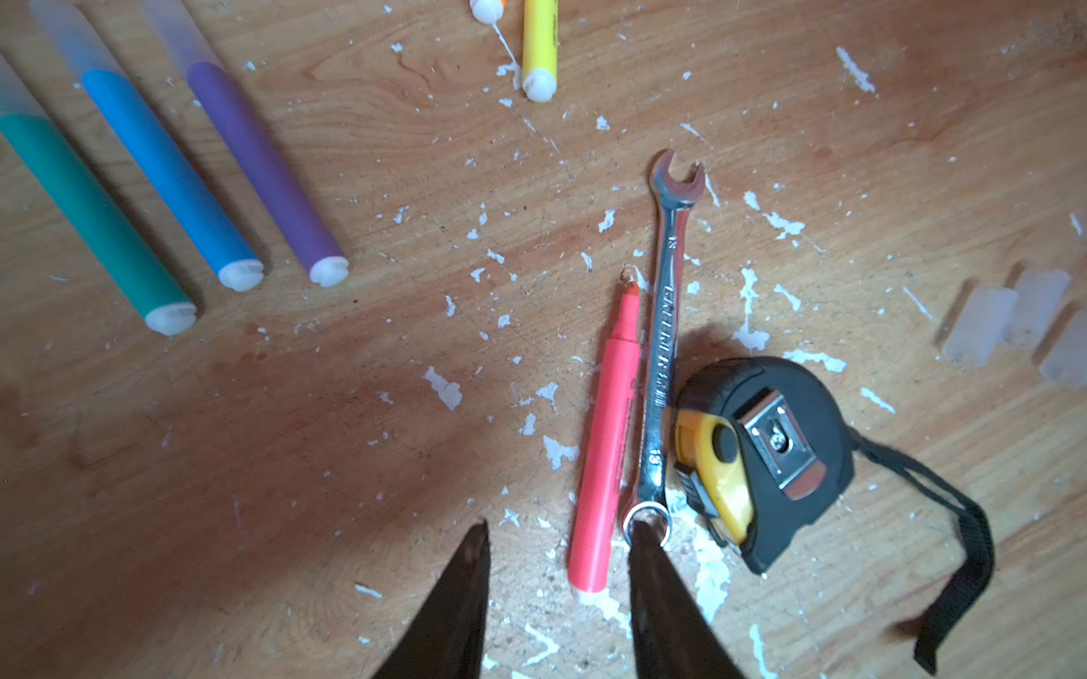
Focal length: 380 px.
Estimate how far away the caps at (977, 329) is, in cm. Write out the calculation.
Real span: about 3.9 cm
Edge pixels: (961, 364), (999, 286)
Span in pixels = sqrt((999 - 961)^2 + (364 - 286)^2) = 87 px
Distance from the camera = focal length * real span / span in pixels = 380 * 3.9 / 87 = 17.0 cm
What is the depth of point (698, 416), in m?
0.147
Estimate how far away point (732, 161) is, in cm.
18.7
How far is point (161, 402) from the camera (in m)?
0.154
